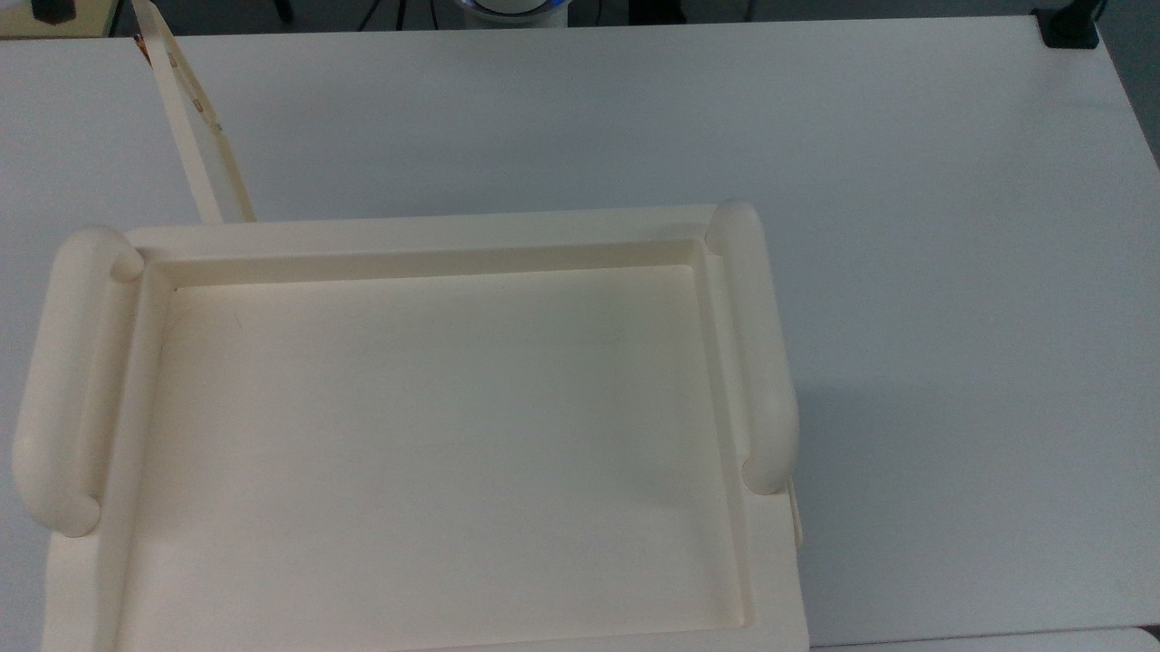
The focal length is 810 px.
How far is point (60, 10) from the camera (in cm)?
50.3
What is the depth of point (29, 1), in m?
0.501
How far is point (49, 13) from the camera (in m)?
0.502
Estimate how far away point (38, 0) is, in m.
0.500
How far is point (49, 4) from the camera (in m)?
0.500
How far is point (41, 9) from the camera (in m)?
0.503
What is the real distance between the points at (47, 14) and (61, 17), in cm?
1.0
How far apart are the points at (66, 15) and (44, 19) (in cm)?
1.3
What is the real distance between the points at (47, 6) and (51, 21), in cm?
0.9
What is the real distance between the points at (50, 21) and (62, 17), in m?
0.011
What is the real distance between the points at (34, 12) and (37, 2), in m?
0.008
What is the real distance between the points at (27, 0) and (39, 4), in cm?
1.1
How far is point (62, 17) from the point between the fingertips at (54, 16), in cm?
0.6
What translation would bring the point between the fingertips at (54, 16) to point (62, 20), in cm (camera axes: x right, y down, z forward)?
0.6, 0.3, -0.2
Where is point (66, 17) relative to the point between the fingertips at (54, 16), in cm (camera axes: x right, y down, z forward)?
0.7, 0.0, 0.1
